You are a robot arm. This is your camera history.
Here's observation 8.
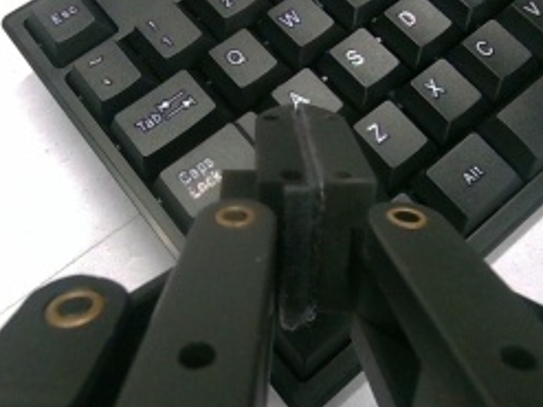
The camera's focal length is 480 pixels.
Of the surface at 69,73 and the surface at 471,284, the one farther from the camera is the surface at 69,73.
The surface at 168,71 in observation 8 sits 0.12m from the camera.
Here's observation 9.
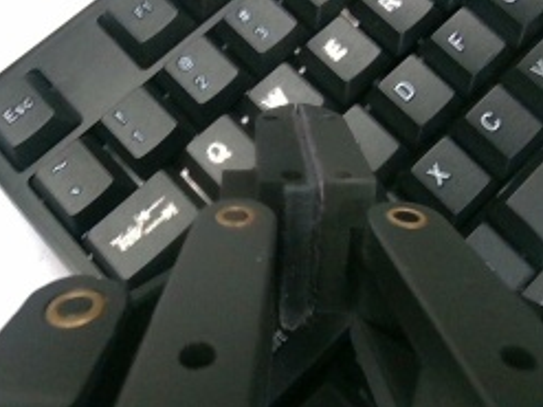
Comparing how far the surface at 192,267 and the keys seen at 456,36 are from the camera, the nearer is the surface at 192,267.
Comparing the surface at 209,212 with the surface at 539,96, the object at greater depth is the surface at 539,96.
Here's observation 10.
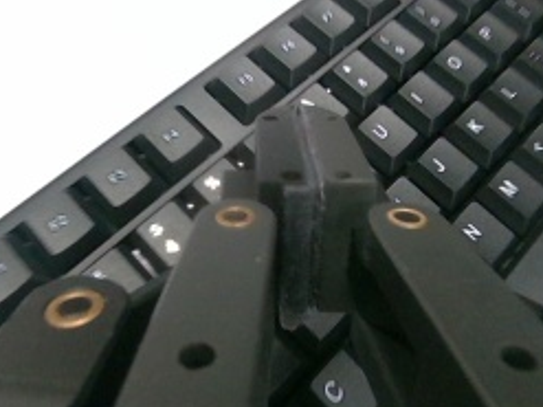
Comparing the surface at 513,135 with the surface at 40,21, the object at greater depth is the surface at 40,21.
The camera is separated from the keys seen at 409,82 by 0.15m.
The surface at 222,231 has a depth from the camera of 0.08m.
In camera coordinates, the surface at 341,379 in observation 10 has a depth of 0.11m.
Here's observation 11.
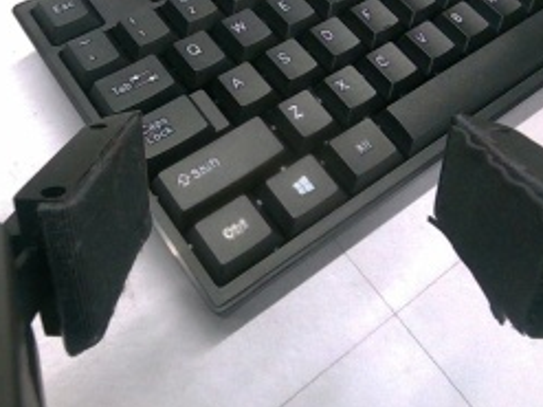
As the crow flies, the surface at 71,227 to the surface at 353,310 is 0.09m.
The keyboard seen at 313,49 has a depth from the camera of 0.16m.
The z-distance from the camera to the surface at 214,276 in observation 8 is 0.06m.
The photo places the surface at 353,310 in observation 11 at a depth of 0.14m.
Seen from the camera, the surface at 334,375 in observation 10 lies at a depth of 0.11m.
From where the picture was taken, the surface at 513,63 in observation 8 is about 0.12m away.
